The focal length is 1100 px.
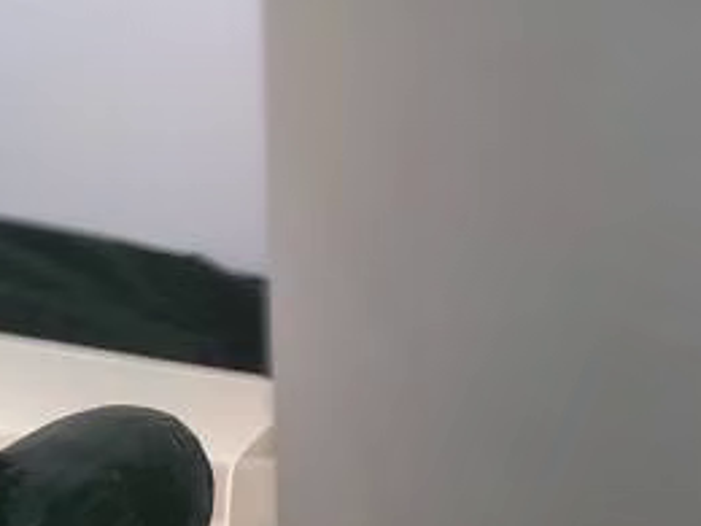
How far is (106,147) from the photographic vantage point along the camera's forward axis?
1.603 feet

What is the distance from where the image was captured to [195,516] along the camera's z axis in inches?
3.91

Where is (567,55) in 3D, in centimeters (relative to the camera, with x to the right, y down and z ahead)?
(0.9, -0.9, 4.6)

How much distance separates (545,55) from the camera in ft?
0.151

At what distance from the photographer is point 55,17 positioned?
0.478 metres

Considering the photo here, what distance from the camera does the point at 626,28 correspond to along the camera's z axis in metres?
0.045

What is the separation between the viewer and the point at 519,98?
0.047 meters

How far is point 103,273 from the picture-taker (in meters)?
0.510

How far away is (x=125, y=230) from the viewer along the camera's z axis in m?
0.496

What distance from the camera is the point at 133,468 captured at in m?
0.088

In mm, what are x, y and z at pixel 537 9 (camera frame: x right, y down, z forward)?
(8, -10, 46)
